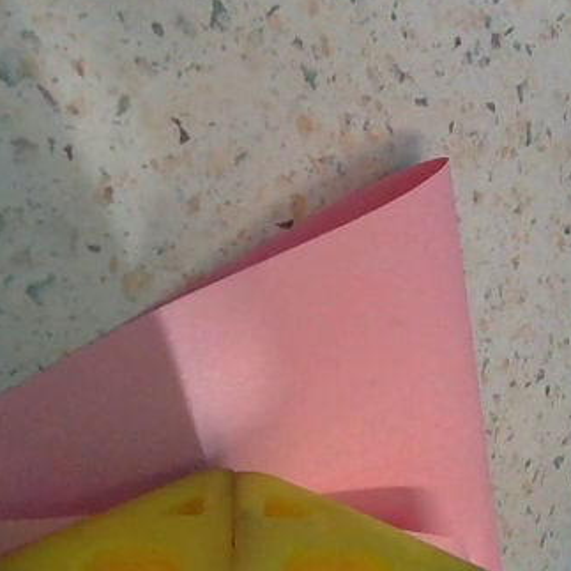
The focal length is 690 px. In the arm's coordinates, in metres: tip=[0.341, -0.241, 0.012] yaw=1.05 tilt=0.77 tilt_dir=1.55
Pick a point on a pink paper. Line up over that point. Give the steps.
Pink paper: at (329, 349)
Going straight down, the gripper lands at: (220, 504)
Error right in the image ≈ 0.018 m
Error up in the image ≈ 0.019 m
Image right, in the arm's axes = (cos(yaw), sin(yaw)) = (cos(1.05), sin(1.05)) = (0.498, 0.867)
Image up, in the arm's axes = (-sin(yaw), cos(yaw)) = (-0.867, 0.498)
Move = error right × image right + error up × image up = 0.018 × (0.498, 0.867) + 0.019 × (-0.867, 0.498) = (-0.008, 0.025) m
Target = tip + move = (0.341, -0.241) + (-0.008, 0.025) = (0.333, -0.216) m
Distance to move = √((-0.008)² + 0.025²) = 0.026 m
Lined up before the move (within 0.02 m)? 0.026 ≥ 0.02, so no
